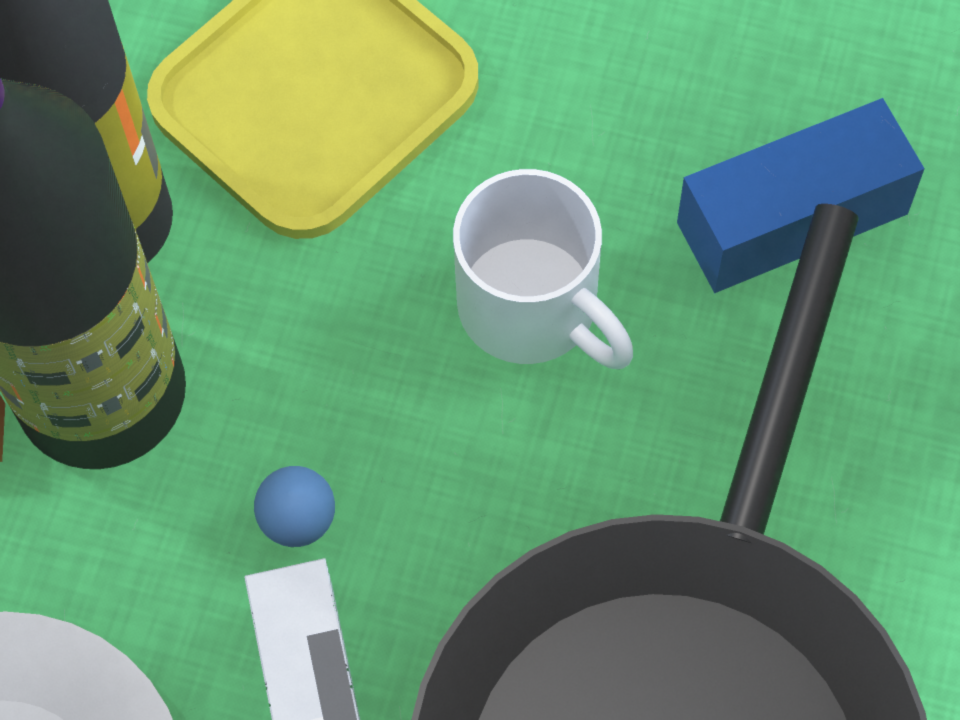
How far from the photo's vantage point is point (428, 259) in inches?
44.54

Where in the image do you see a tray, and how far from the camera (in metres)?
(312, 102), 1.166 metres

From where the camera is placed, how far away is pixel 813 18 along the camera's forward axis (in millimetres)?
1186

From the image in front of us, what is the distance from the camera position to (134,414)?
3.430ft

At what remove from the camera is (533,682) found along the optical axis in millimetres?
1037

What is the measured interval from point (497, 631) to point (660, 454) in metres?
0.131

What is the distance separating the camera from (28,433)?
1075mm

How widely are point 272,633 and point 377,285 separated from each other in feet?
0.690

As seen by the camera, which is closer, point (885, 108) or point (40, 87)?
point (40, 87)

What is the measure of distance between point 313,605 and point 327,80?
0.312 m

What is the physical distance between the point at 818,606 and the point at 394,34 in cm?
39.5

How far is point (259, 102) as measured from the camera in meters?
1.167

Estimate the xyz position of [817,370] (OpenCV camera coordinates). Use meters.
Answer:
(0.173, 0.005, 1.103)

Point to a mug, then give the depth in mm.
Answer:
(533, 257), 1126 mm

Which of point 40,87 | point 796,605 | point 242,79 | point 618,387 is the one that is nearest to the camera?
point 40,87

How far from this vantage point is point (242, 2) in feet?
3.880

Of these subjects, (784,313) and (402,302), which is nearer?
(784,313)

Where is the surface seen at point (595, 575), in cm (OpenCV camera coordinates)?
(5.6, 10.4, 104.0)

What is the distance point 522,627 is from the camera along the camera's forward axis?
1.037m
